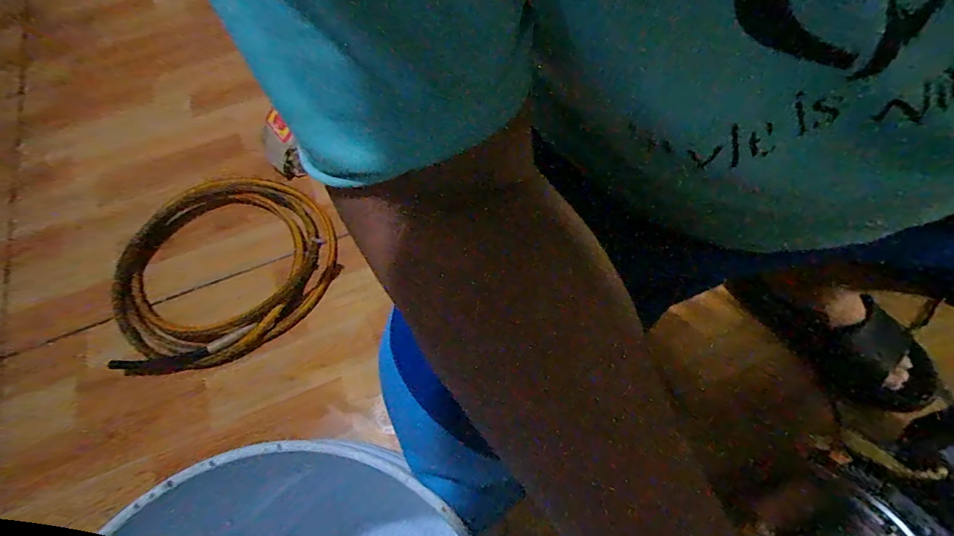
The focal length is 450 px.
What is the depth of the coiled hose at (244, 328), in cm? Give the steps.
Endpoints: (115, 267), (344, 267)
Real size ≈ 35.5 cm
Size in the image = 344 − 115 = 229 px
Distance = focal length × real size / size in the image = 450 × 35.5 / 229 = 69.8 cm
